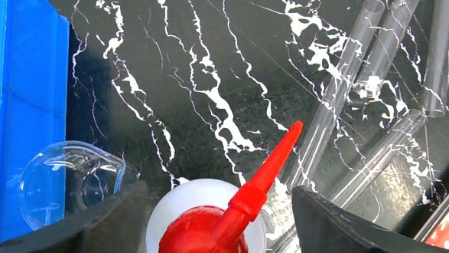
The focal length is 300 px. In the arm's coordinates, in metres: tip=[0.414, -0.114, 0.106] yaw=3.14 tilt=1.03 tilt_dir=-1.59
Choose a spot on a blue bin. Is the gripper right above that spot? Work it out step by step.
Blue bin: at (23, 33)
Where the gripper would land: (220, 193)
Gap right in the picture ~ -0.121 m
Gap up in the picture ~ 0.096 m
Picture right, in the arm's axes = (cos(yaw), sin(yaw)) = (cos(3.14), sin(3.14)) = (-1.000, 0.002)
Picture up, in the arm's axes = (-sin(yaw), cos(yaw)) = (-0.002, -1.000)
Move = gap right * picture right + gap up * picture up = -0.121 * (-1.000, 0.002) + 0.096 * (-0.002, -1.000) = (0.121, -0.096) m
Goal = tip + move = (0.414, -0.114) + (0.121, -0.096) = (0.535, -0.210) m
Distance to move = sqrt(0.121**2 + (-0.096)**2) = 0.154 m
Lined up (within 0.02 m)? 0.154 >= 0.02, so no
